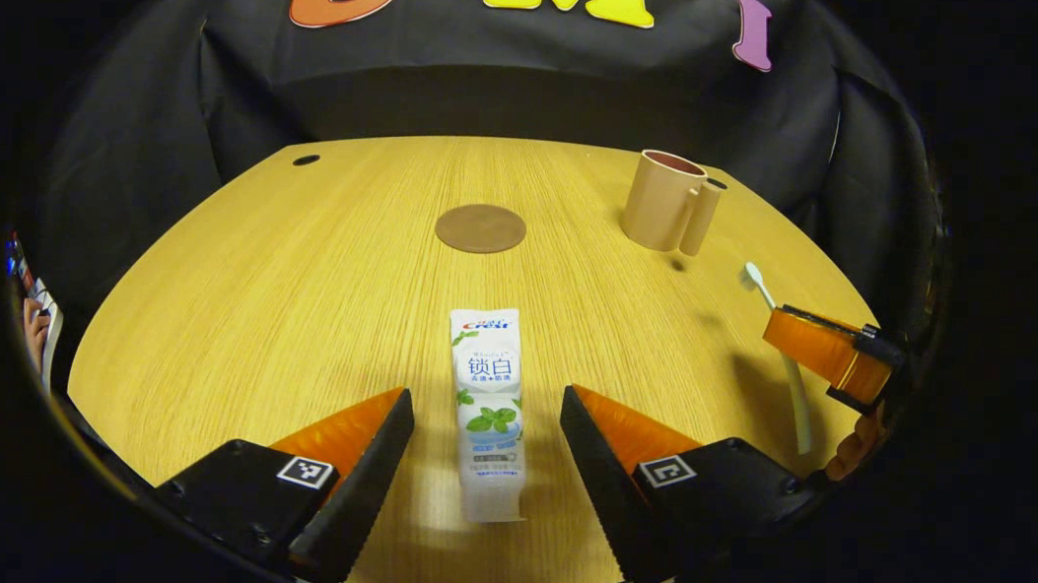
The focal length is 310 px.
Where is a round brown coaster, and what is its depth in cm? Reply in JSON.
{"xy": [479, 228], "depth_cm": 31.8}
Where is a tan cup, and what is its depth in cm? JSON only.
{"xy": [672, 201], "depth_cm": 25.3}
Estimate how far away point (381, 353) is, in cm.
18.9
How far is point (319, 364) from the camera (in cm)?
17.5
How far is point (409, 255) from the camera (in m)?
0.275
